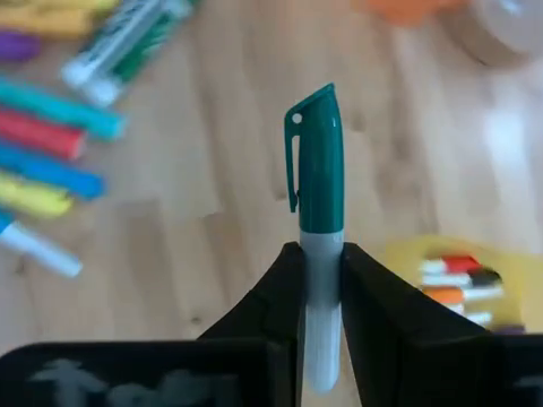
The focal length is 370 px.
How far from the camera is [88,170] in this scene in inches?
10.24

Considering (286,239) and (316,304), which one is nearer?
(316,304)

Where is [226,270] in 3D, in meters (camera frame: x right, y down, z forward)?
(-0.033, 0.051, 0.280)

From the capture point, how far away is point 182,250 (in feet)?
0.90

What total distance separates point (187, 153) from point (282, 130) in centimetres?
7.6

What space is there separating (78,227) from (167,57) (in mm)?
137

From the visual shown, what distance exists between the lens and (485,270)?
324mm

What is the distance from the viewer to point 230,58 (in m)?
0.28

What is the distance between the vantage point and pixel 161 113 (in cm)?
27.2

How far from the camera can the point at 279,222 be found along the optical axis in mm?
291

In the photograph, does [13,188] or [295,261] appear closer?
[295,261]

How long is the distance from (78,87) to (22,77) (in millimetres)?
34

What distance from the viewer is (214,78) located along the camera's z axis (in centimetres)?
28.2

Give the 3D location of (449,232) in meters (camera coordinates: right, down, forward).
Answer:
(0.165, 0.027, 0.329)

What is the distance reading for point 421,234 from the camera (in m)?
0.32

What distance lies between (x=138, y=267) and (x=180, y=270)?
29 millimetres

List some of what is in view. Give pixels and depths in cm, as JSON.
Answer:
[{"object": "teal-capped marker", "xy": [315, 159], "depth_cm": 9.3}]

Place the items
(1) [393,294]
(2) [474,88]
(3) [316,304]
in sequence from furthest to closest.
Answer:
(2) [474,88] → (3) [316,304] → (1) [393,294]
